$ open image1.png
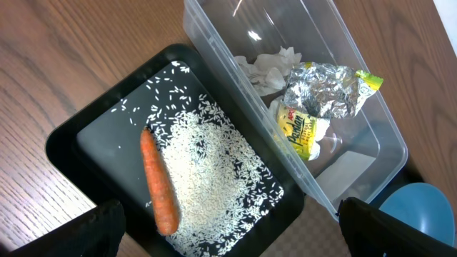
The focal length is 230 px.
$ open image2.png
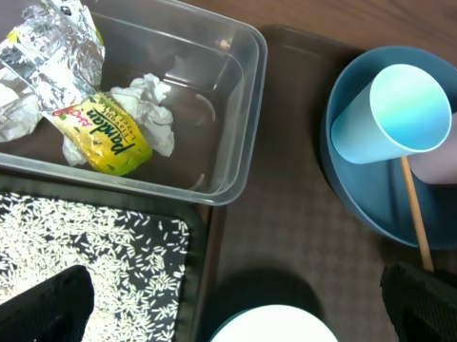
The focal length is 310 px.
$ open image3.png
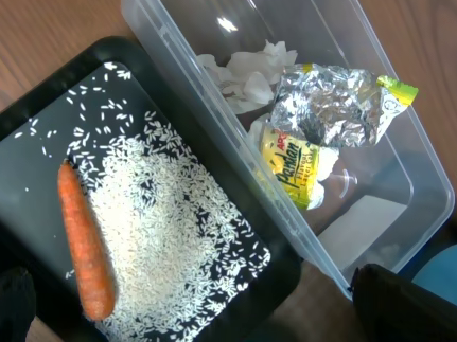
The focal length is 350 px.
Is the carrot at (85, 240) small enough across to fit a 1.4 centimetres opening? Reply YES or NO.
NO
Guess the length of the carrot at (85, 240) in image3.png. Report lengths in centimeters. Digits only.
13.0
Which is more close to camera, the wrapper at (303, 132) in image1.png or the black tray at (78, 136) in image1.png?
black tray
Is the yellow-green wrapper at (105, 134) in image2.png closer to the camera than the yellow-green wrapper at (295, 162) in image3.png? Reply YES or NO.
YES
